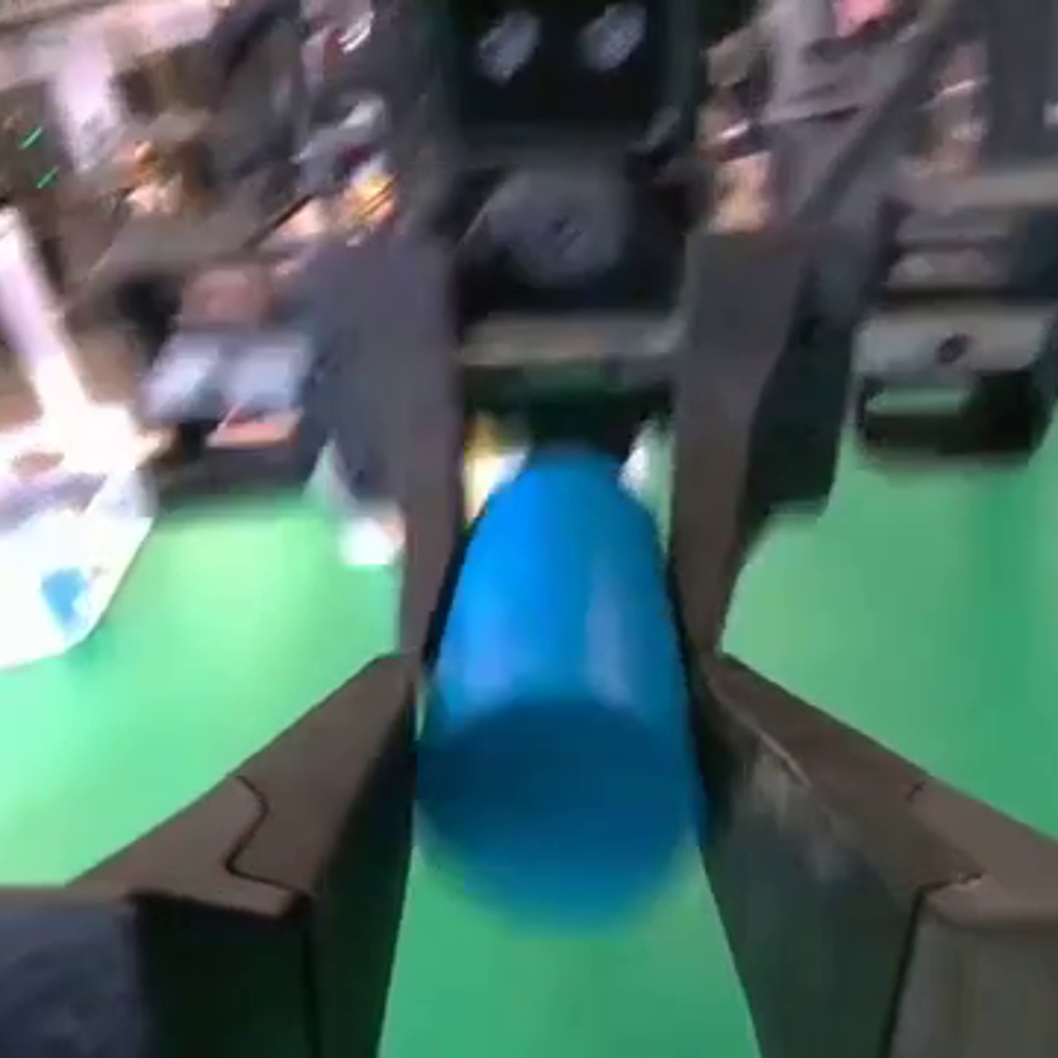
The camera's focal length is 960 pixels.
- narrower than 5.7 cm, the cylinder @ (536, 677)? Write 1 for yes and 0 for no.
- 1
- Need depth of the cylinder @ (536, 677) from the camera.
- Approximately 8.9 cm.
